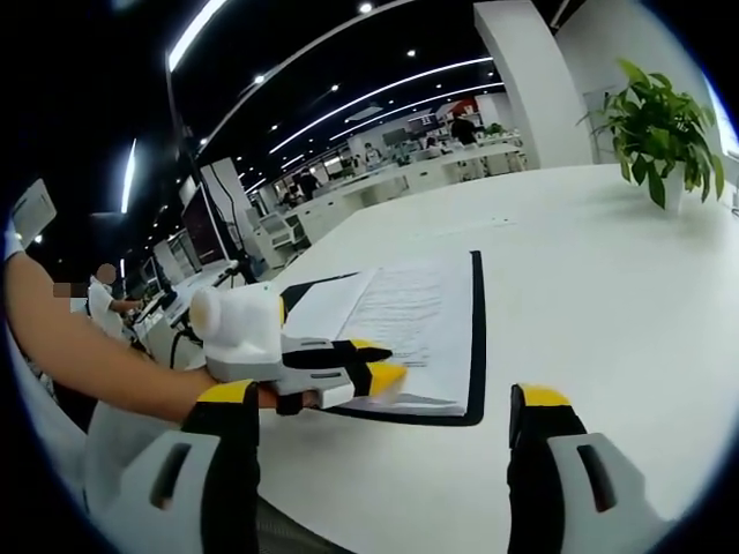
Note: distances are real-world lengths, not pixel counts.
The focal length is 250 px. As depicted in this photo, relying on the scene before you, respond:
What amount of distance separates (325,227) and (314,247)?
203.5 cm

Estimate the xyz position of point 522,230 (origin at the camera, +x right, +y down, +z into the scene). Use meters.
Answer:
(0.287, -0.103, 0.421)

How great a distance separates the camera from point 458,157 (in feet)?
7.573

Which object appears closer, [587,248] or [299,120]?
[587,248]

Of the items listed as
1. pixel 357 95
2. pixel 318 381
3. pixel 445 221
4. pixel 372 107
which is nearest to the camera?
pixel 318 381

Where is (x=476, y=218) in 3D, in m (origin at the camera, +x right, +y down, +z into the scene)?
(0.241, -0.156, 0.557)

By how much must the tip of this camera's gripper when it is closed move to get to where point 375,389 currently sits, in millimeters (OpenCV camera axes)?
(-7, 39, 86)

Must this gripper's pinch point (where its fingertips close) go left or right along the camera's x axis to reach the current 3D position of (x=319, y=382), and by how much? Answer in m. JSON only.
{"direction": "left", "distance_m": 0.054}

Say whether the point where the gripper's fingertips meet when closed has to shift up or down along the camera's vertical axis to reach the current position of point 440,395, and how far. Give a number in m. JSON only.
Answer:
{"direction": "down", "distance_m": 0.040}

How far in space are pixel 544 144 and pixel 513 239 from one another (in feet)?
8.196

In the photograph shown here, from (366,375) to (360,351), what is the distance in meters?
0.042

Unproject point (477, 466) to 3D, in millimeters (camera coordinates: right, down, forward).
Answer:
(76, 143, 136)

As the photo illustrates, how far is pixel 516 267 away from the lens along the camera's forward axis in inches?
13.05

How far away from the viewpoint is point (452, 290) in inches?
13.27

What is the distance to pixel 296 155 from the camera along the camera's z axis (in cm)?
512.3

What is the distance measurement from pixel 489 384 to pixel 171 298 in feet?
3.044

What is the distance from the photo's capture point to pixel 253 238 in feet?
11.649

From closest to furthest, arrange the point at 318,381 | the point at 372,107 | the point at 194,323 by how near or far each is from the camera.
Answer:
1. the point at 194,323
2. the point at 318,381
3. the point at 372,107

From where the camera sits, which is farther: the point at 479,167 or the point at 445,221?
the point at 479,167

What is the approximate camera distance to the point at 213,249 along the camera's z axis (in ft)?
1.943

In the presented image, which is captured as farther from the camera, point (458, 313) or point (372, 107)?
point (372, 107)

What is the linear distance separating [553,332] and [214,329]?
1.010ft

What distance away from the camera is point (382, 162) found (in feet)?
17.839

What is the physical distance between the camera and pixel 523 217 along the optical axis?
0.468 meters

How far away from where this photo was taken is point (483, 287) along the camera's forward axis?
0.323 metres

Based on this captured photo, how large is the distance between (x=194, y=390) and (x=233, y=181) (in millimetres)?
5046

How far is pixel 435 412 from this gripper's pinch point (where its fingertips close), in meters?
0.096
